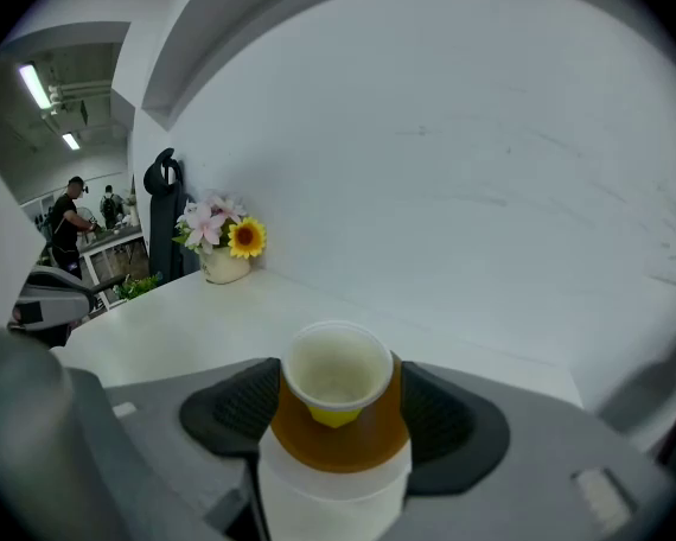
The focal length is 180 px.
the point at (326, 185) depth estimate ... 261 mm
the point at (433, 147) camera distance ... 169 mm
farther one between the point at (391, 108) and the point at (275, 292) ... the point at (275, 292)
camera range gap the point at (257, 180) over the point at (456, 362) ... 149 mm
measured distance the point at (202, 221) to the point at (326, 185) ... 223 mm
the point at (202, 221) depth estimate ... 263 mm
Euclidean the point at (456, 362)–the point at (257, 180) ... 467 mm
